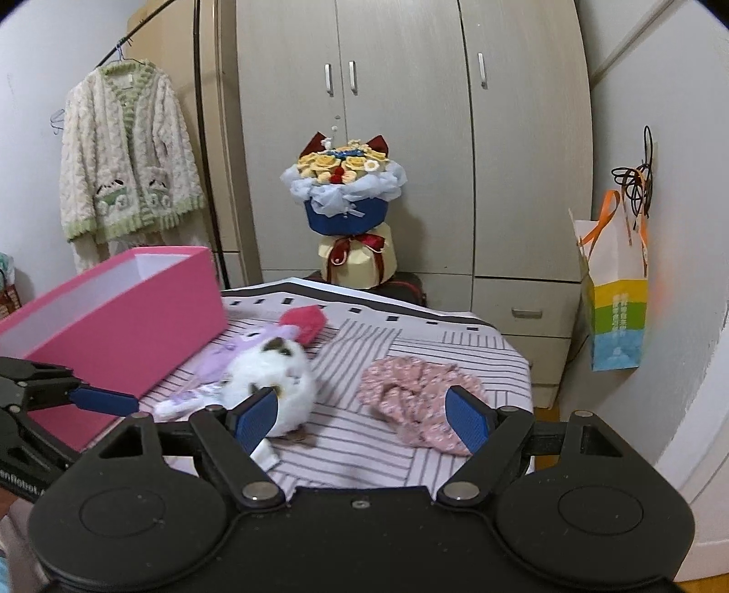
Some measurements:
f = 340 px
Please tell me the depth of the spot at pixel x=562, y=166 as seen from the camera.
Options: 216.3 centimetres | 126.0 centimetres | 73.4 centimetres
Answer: 73.4 centimetres
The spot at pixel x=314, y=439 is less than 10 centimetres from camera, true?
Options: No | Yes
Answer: No
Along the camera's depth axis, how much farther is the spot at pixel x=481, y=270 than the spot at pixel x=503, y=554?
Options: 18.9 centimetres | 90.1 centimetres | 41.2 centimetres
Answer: 90.1 centimetres
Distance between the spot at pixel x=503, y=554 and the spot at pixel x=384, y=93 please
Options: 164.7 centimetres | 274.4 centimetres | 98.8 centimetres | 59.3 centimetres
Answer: 98.8 centimetres
